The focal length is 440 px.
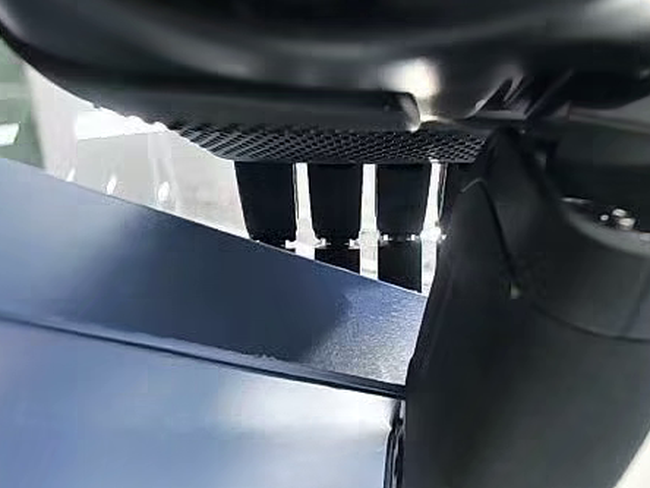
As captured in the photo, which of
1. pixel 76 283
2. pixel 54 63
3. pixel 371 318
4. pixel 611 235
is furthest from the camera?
pixel 371 318

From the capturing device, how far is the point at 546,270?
1.94 inches

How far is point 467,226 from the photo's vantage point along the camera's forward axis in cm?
6.4

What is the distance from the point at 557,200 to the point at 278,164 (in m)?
0.092

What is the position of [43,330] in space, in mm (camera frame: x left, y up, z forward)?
(47, -14, 80)

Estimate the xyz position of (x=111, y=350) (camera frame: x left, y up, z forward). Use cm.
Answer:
(3.8, -1.9, 8.5)

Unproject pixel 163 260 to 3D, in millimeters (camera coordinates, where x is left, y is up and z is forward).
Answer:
(34, -3, 98)

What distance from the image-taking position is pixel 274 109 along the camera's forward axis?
0.065 m

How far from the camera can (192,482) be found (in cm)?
11.1

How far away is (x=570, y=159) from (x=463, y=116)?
18 mm

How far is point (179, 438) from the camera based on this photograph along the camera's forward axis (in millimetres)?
102

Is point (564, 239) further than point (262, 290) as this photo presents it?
No

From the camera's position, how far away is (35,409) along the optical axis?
0.297 ft

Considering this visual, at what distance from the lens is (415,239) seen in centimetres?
14.9

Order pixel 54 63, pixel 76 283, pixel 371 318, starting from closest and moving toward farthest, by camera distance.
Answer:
pixel 54 63, pixel 76 283, pixel 371 318

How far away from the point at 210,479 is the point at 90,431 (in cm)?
3.1

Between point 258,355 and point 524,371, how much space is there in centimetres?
5.3

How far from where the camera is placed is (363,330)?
0.345 feet

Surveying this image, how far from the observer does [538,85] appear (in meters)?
0.052

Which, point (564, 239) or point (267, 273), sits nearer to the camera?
point (564, 239)

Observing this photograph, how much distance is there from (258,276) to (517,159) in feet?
0.227

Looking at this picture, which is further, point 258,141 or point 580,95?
point 258,141

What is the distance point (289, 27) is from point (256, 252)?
65 millimetres
